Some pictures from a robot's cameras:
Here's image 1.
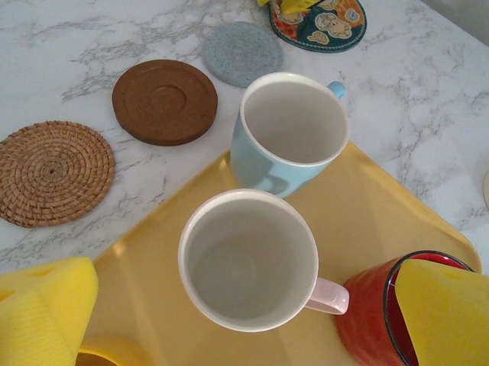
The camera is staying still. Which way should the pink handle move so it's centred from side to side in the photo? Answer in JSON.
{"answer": "left"}
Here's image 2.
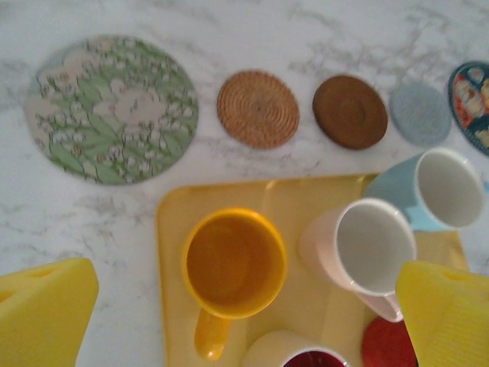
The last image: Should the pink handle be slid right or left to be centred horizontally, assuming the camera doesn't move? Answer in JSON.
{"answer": "left"}
